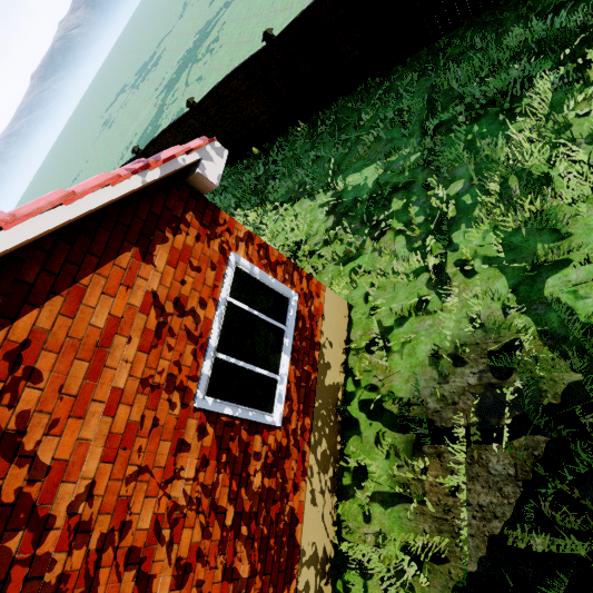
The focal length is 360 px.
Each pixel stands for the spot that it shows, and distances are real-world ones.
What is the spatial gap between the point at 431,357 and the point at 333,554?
126 inches

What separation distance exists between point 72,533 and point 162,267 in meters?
2.46

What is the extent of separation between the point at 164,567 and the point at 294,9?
20248 mm

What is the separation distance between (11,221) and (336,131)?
859 cm

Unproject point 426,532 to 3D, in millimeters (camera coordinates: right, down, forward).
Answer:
(1673, 3007, 4518)

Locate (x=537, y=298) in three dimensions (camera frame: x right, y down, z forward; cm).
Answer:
(327, 3, 467)

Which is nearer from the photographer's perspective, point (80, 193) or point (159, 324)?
point (80, 193)

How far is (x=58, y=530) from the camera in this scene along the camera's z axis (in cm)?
285

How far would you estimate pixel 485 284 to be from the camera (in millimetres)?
5309

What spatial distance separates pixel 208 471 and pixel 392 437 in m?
2.76

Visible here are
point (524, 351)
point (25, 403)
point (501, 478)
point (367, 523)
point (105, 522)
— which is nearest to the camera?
point (25, 403)

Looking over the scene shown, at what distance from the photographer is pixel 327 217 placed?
8.41 meters

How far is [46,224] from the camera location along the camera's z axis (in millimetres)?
2918

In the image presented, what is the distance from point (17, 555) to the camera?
264cm

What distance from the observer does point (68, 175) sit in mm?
43679

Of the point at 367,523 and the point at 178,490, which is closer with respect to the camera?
the point at 178,490

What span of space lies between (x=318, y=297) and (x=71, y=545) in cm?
437

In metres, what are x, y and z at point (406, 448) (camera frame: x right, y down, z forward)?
(1.60, 2.19, 5.09)

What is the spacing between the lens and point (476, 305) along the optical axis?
526 centimetres

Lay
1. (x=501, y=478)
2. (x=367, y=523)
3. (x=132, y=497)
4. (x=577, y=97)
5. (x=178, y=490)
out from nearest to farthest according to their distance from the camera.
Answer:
(x=132, y=497) → (x=178, y=490) → (x=501, y=478) → (x=367, y=523) → (x=577, y=97)

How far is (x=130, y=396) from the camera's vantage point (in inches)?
136

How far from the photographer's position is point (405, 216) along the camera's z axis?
6.87 metres

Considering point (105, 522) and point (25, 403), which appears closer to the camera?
point (25, 403)
